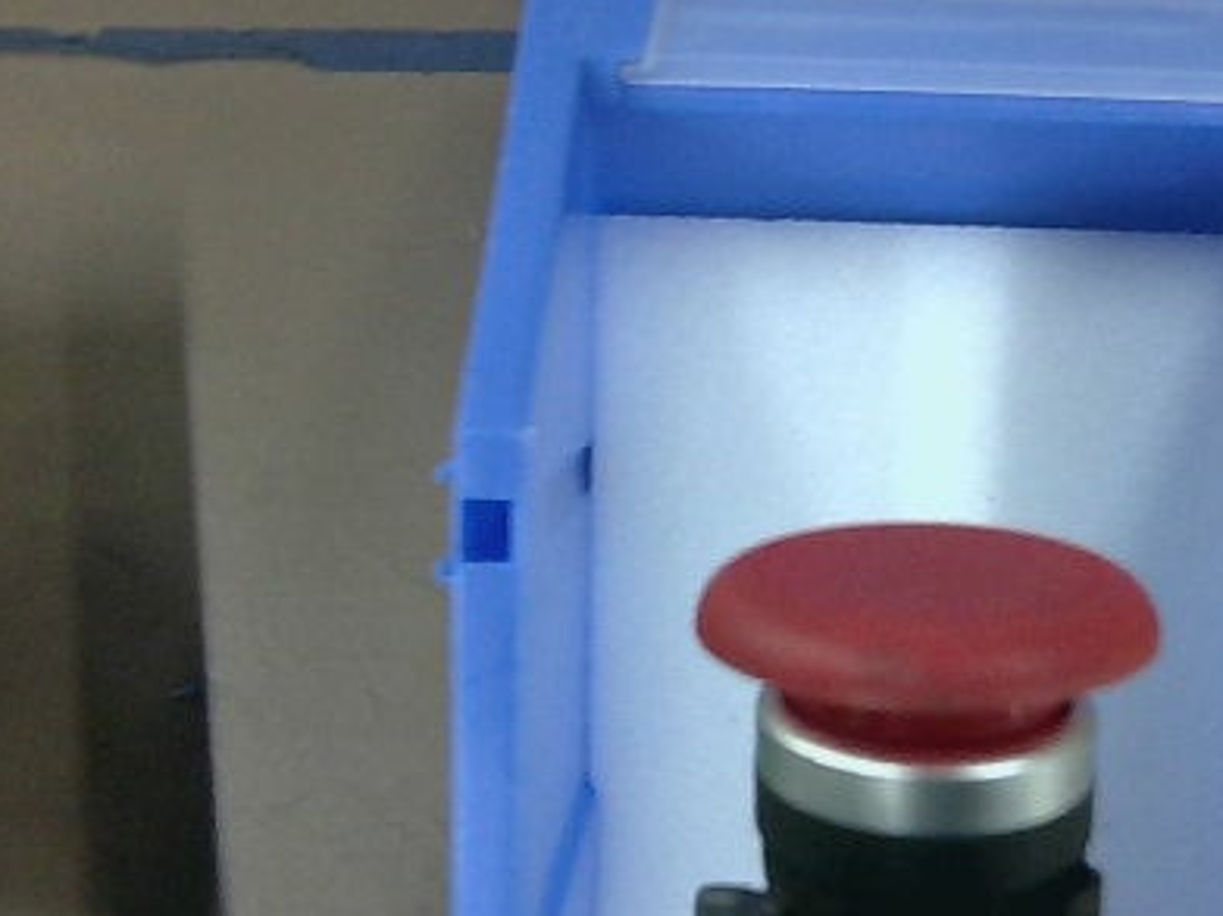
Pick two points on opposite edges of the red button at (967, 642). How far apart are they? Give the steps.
Real size: about 4.0 cm
Endpoints: (705, 642), (1155, 642)
Size in pixels = 1155 - 705 = 450 px
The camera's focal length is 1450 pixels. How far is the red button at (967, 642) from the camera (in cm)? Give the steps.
Depth = focal length * real size / size in pixels = 1450 * 4.0 / 450 = 12.9 cm
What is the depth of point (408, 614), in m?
0.37
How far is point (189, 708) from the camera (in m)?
0.37
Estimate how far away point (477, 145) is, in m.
0.36
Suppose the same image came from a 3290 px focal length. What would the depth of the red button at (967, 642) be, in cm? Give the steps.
Depth = focal length * real size / size in pixels = 3290 * 4.0 / 450 = 29.2 cm
